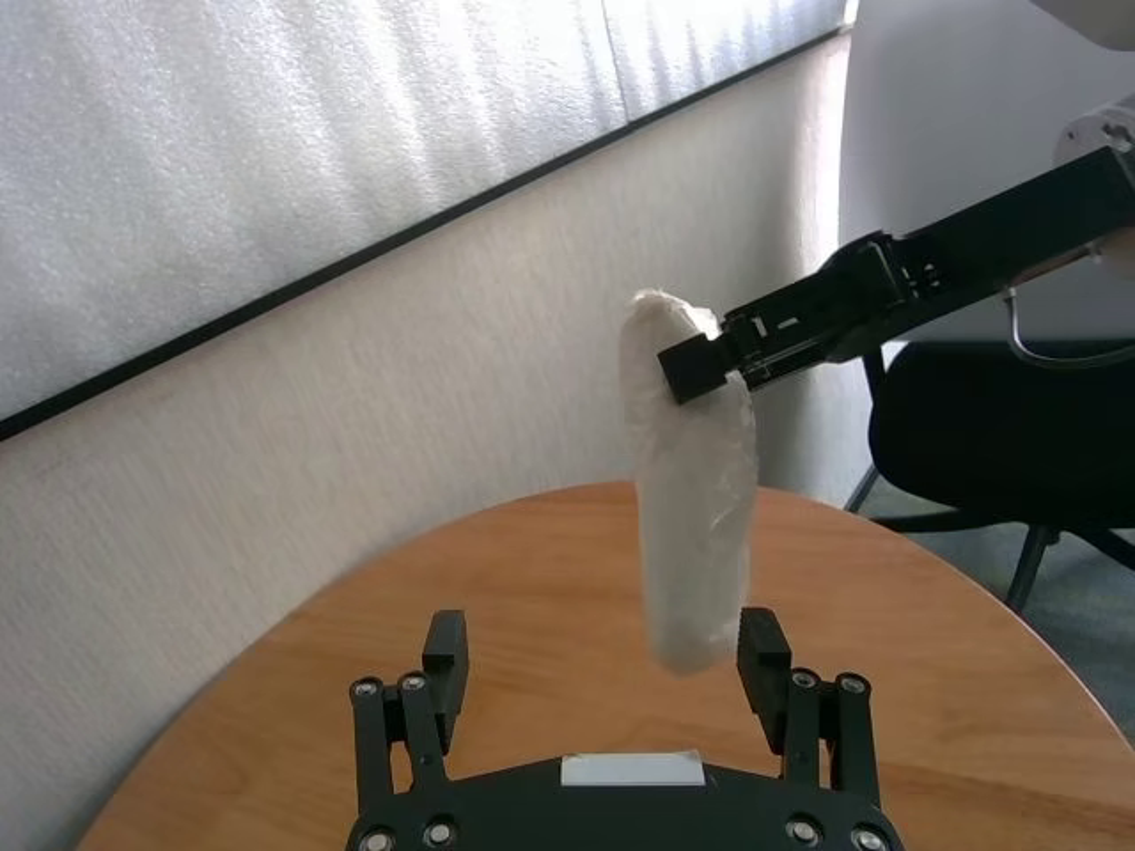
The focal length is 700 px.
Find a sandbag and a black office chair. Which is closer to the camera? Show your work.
Sandbag: pixel (696, 515), depth ≈ 22.6 cm
Black office chair: pixel (994, 445), depth ≈ 98.9 cm
Compare the depths: 22.6 < 98.9
Closer: sandbag
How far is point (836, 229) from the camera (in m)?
1.337
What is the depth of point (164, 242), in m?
0.470
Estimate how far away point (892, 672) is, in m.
0.384
